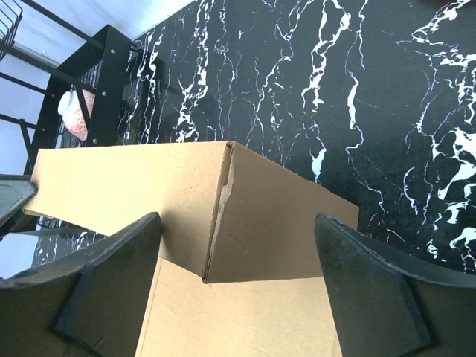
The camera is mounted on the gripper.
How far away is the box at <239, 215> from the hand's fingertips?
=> 1.0 cm
